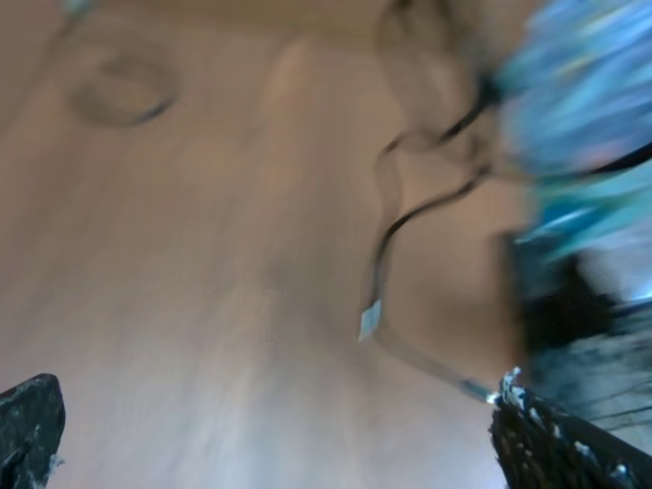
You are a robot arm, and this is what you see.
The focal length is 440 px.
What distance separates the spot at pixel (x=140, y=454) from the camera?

16.6 in

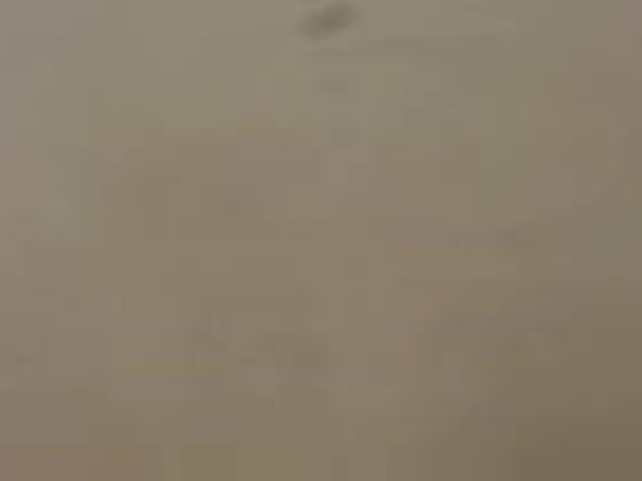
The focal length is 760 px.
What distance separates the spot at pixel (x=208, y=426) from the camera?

21.7 in

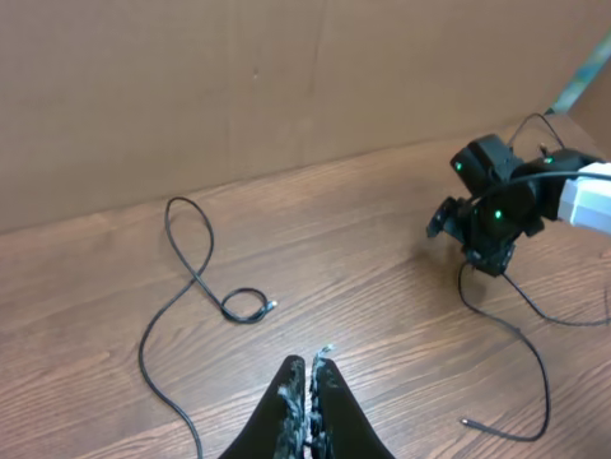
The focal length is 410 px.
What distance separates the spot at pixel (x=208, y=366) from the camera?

23.4 in

